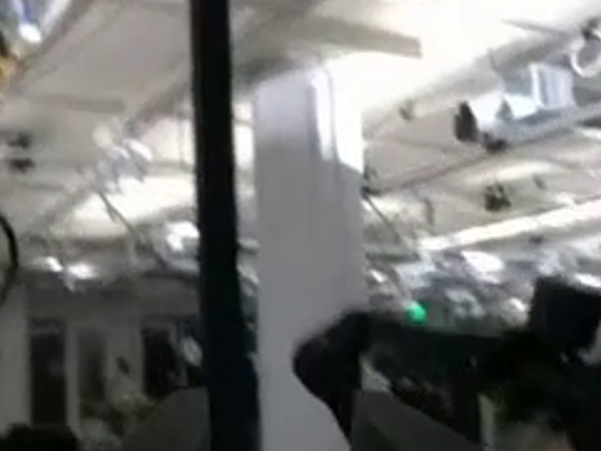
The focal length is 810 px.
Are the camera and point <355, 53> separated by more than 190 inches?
No
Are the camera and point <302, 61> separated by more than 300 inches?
No
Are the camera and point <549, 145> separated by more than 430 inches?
No
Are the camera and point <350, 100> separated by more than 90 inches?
Yes
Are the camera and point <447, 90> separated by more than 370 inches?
No
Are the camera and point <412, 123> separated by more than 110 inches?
Yes
